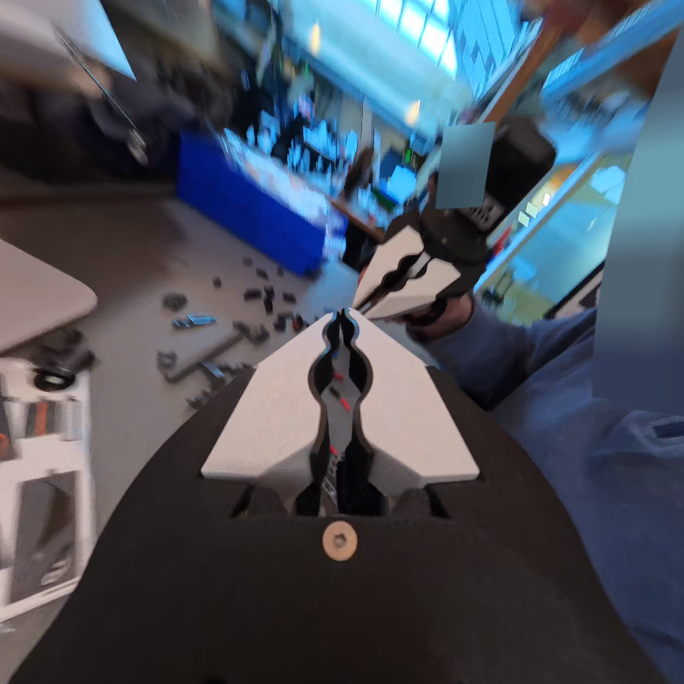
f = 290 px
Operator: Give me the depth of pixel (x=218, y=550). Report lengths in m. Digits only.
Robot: 0.048
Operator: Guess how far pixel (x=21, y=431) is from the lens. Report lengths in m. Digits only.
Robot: 0.168
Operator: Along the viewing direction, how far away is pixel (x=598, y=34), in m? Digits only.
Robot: 2.845
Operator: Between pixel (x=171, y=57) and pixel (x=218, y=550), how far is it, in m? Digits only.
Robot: 0.605
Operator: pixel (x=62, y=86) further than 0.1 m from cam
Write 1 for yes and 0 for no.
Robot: 1
